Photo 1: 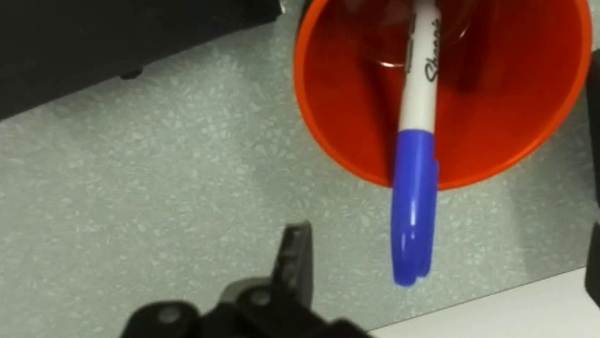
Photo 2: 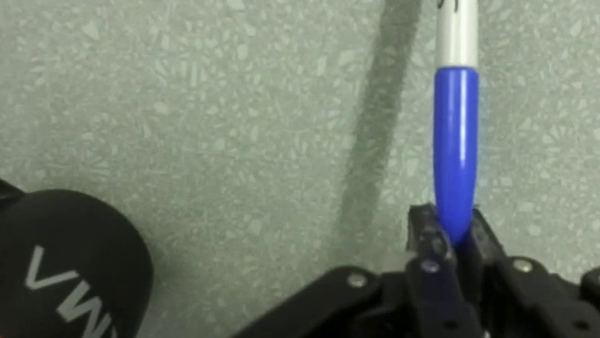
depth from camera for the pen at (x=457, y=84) 148 millimetres
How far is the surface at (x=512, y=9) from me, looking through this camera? 175 millimetres
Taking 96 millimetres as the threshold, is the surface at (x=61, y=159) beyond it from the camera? Yes
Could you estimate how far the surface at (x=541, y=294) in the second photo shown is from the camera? 110 millimetres
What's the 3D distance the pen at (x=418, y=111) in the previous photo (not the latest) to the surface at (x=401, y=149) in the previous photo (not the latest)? 14 millimetres
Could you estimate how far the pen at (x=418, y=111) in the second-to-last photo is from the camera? 170 millimetres
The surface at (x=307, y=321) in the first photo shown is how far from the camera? 107 millimetres
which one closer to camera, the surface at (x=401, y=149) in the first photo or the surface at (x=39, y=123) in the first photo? The surface at (x=401, y=149) in the first photo
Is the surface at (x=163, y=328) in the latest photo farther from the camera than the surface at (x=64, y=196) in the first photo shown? No
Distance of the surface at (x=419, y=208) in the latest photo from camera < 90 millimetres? No
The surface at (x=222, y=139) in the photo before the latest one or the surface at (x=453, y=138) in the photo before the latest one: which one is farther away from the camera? The surface at (x=222, y=139) in the photo before the latest one
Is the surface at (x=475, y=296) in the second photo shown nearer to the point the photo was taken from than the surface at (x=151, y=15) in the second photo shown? Yes
